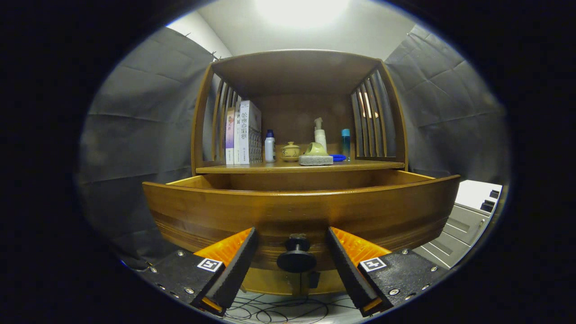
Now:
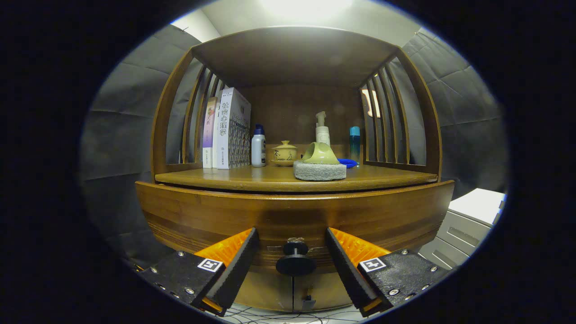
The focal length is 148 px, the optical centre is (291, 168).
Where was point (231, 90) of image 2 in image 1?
[248, 102]
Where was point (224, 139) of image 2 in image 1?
[245, 141]
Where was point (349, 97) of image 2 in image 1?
[342, 104]
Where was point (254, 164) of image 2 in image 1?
[267, 160]
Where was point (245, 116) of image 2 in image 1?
[257, 122]
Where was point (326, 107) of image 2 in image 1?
[322, 114]
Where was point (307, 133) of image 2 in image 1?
[309, 135]
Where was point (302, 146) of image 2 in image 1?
[304, 146]
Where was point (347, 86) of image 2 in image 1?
[340, 94]
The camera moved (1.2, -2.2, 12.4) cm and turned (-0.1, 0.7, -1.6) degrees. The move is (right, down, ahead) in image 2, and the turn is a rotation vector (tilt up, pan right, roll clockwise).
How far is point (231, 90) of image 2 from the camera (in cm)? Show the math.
In image 1: (248, 102)
Lens distortion: too large to triangulate
Estimated depth ≈ 31.4 cm
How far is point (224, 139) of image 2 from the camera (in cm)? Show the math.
In image 1: (245, 141)
Lens distortion: too large to triangulate
Estimated depth ≈ 32.7 cm
